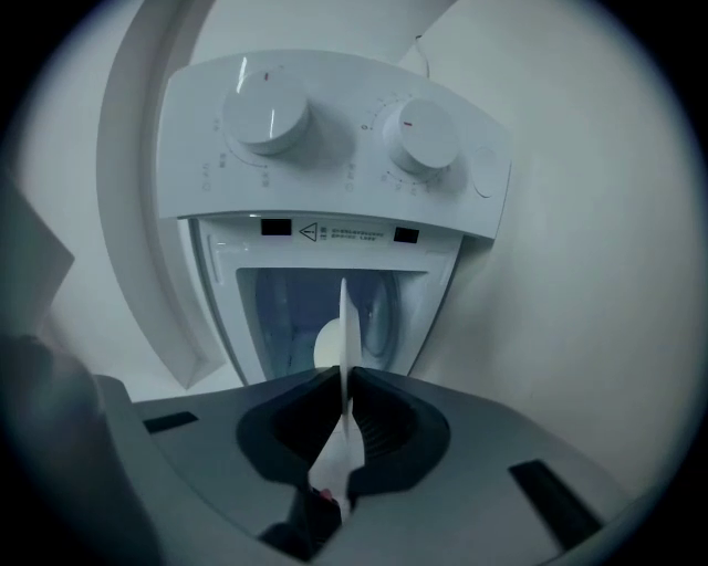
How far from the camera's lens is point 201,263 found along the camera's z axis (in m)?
0.105

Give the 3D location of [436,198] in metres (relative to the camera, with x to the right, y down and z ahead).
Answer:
(0.053, -0.054, 0.096)

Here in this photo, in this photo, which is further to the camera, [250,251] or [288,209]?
[250,251]

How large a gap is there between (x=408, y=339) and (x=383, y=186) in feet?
0.629

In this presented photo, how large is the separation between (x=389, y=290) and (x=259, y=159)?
0.223m

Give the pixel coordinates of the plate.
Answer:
(344, 321)

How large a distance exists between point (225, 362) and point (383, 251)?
83.1 centimetres

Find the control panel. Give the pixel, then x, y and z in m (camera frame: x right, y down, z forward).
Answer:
(331, 167), at (-0.012, -0.057, 0.074)

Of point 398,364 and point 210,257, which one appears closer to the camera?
point 210,257

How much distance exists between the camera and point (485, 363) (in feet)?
0.443

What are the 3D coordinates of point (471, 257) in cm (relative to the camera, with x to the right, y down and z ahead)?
(12.7, -2.7, 15.9)

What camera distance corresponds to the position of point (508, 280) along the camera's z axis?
0.119m

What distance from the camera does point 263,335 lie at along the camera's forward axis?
0.176m

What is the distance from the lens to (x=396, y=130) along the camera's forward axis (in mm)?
67

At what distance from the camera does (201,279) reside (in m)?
0.108

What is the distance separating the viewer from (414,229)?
5.28 inches

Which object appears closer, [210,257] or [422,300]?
[210,257]

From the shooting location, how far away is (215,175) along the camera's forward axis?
0.197 ft

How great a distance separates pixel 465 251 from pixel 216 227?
0.235 metres
